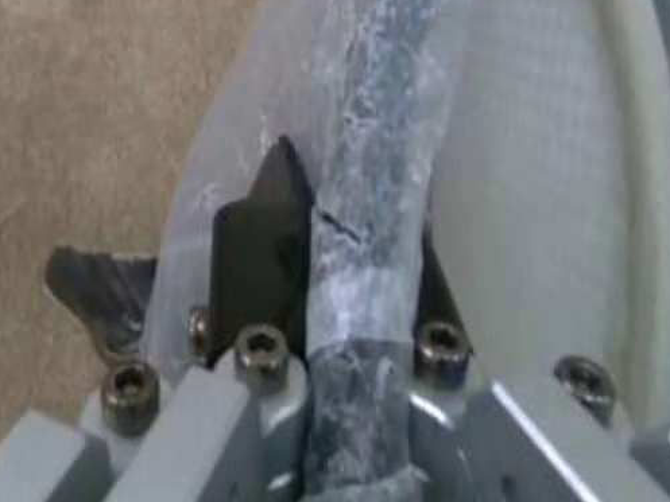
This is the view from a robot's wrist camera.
closest to lens, the point at x=93, y=73 or the point at x=30, y=265: The point at x=30, y=265.
distance between the point at x=49, y=399 and the point at x=30, y=265: 2.7 inches.
depth reading for the point at x=8, y=97: 17.1 inches.
the point at x=104, y=50 distance from lens: 18.6 inches.
closest between the point at x=136, y=85 and the point at x=49, y=399: The point at x=49, y=399.
the point at x=7, y=386 observed depth: 14.6 inches.
the point at x=104, y=50 → the point at x=93, y=73 length: 0.7 inches.
the point at x=8, y=97 distance from the point at x=136, y=85: 3.6 inches.
